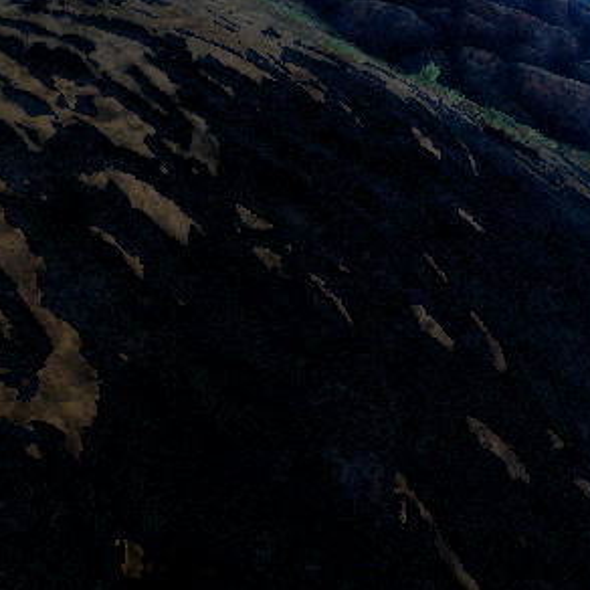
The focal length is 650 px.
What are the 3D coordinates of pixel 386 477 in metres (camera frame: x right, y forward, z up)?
(0.58, 4.13, -1.20)

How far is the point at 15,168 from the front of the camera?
4308mm

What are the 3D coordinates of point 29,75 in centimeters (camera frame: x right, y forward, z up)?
(-224, 548, 181)

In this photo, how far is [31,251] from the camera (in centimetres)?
378

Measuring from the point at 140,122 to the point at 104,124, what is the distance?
39 centimetres

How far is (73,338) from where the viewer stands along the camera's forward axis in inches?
135

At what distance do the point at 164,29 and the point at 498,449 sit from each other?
580 cm

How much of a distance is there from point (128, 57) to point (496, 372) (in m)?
4.64

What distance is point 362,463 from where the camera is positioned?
13.5 ft

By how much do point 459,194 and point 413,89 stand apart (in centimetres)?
242

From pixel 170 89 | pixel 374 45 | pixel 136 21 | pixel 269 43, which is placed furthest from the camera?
pixel 374 45

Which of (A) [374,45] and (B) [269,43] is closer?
(B) [269,43]

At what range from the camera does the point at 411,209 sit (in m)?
7.18

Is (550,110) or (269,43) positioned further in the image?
(550,110)

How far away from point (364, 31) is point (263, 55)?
28.6ft

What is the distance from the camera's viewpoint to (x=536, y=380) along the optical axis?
6283 mm

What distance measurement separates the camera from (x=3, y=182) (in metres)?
4.12

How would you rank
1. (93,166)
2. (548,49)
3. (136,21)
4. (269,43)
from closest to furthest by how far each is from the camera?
(93,166), (136,21), (269,43), (548,49)

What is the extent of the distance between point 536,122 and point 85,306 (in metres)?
16.1

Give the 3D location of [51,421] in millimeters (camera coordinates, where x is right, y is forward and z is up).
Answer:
(-1157, 2945, -602)

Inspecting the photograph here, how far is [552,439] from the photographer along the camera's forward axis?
5.71 m

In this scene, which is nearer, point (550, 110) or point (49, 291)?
point (49, 291)

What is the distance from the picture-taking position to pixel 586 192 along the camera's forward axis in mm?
11275
